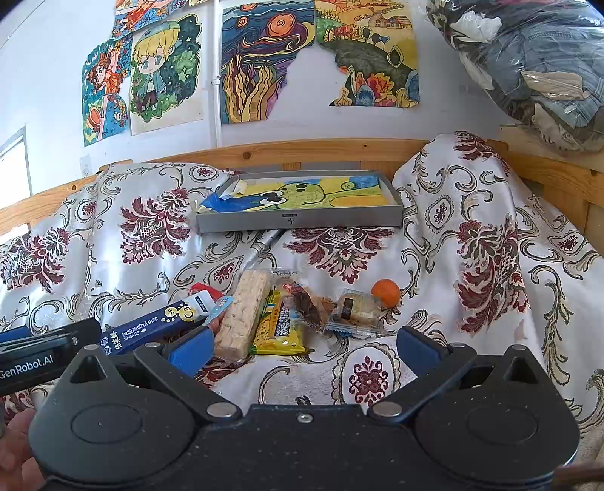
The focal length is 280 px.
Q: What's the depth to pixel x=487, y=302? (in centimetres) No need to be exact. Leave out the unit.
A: 26
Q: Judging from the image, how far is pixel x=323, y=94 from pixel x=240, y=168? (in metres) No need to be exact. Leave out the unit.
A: 0.29
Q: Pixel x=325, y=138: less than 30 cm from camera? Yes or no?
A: No.
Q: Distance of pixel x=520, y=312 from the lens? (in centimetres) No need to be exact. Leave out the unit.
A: 19
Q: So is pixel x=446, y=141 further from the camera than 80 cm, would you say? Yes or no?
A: No.
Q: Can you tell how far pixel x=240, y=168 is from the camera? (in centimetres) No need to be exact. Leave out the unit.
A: 66
